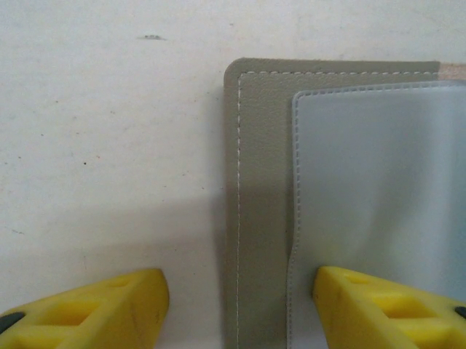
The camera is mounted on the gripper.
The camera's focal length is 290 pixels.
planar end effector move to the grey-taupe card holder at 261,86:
0.5 cm to the right; 6.0 cm up
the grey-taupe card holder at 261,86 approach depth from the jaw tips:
0.6 cm
